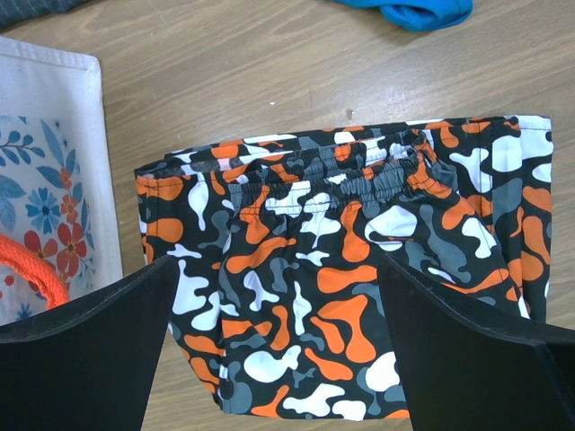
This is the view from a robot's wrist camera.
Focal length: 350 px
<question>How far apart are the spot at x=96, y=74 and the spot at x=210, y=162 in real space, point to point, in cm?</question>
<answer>13 centimetres</answer>
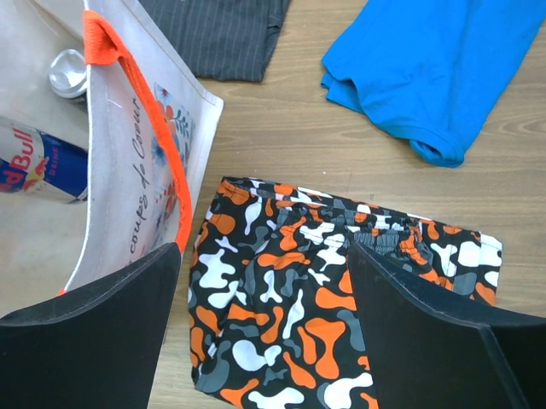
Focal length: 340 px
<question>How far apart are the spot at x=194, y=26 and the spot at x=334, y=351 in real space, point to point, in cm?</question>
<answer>47 centimetres</answer>
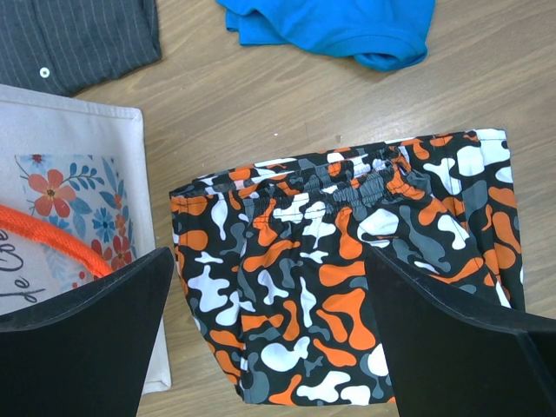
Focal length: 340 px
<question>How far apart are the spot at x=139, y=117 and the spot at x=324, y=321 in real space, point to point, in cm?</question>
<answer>31 centimetres</answer>
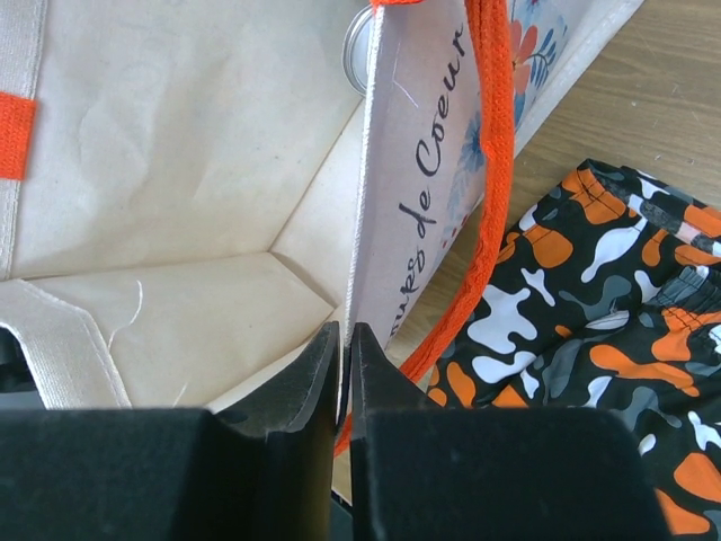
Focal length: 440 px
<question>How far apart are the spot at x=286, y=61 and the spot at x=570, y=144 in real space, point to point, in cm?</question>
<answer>20 centimetres</answer>
